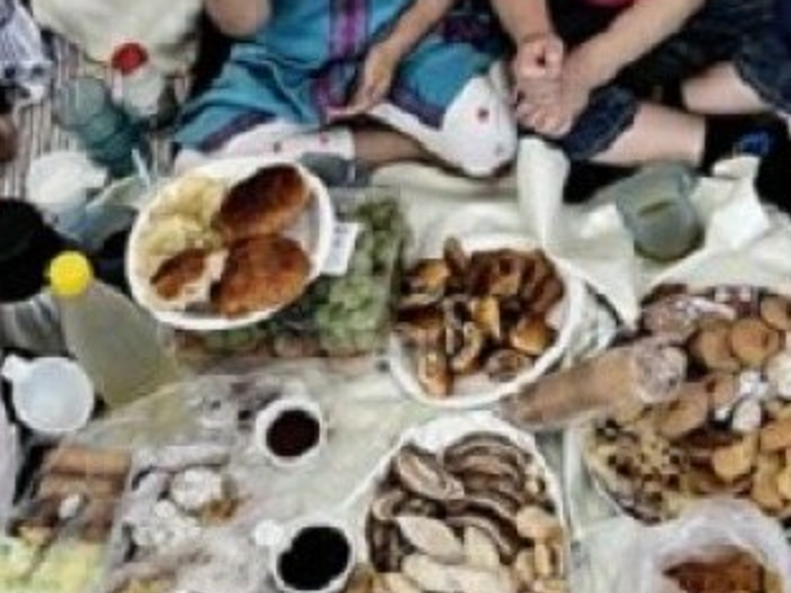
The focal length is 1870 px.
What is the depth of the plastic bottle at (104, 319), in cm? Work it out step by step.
Edges: (54, 256), (151, 394)
Physical span ≈ 18.8 cm
Apparent span = sqrt((151 - 54)^2 + (394 - 256)^2) = 169 px
Depth = focal length * physical span / apparent span = 1870 * 18.8 / 169 = 208.0 cm
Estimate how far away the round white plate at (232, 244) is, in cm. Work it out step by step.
Edges: (125, 249), (340, 250)
Physical span ≈ 24.3 cm
Apparent span = sqrt((340 - 125)^2 + (250 - 249)^2) = 215 px
Depth = focal length * physical span / apparent span = 1870 * 24.3 / 215 = 211.4 cm
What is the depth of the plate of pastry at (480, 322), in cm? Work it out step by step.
Edges: (390, 322), (573, 322)
Physical span ≈ 20.5 cm
Apparent span = 573 - 390 = 183 px
Depth = focal length * physical span / apparent span = 1870 * 20.5 / 183 = 209.5 cm
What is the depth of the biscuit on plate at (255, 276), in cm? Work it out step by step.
Edges: (219, 278), (312, 277)
Physical span ≈ 10.4 cm
Apparent span = sqrt((312 - 219)^2 + (278 - 277)^2) = 93 px
Depth = focal length * physical span / apparent span = 1870 * 10.4 / 93 = 209.1 cm
